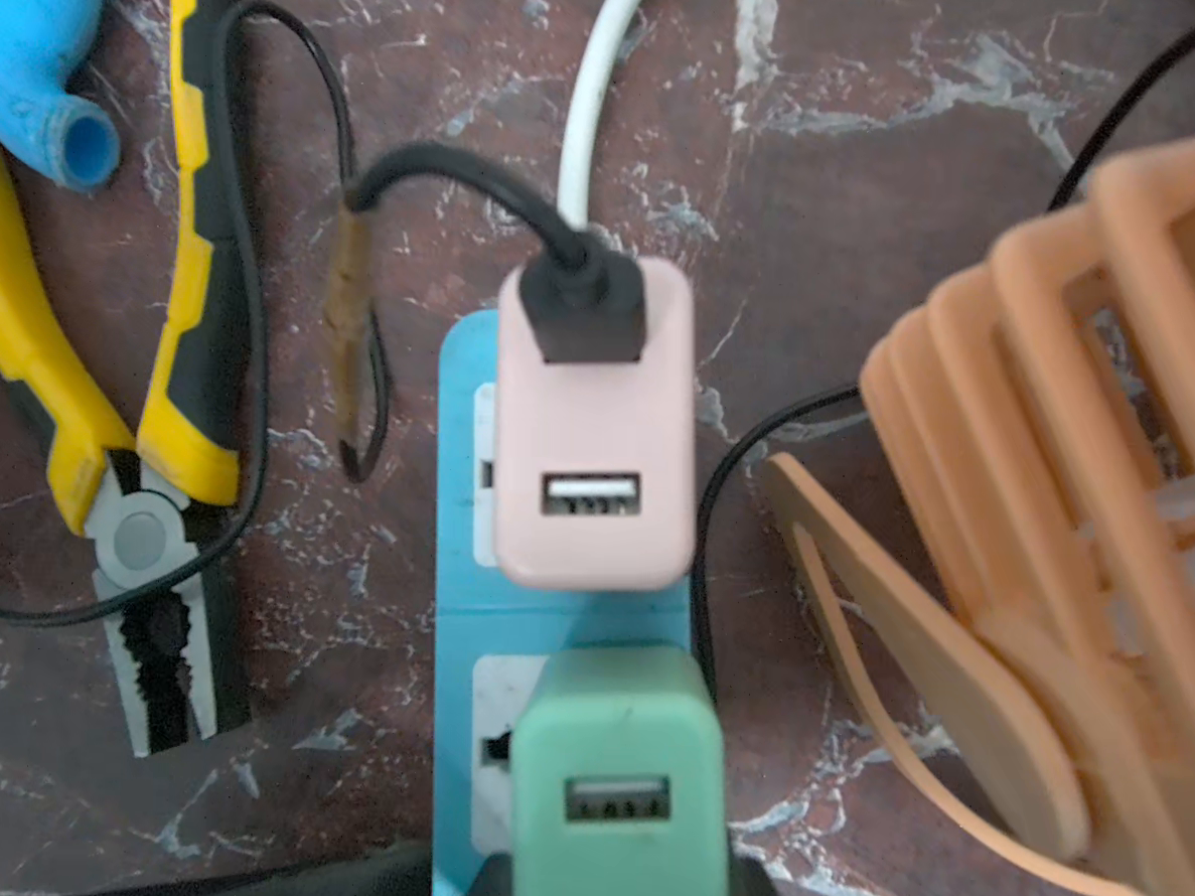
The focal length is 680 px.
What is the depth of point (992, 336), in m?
0.069
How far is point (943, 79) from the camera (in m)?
0.166
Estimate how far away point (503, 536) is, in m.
0.085
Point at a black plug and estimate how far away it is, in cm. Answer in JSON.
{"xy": [579, 301], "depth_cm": 7.4}
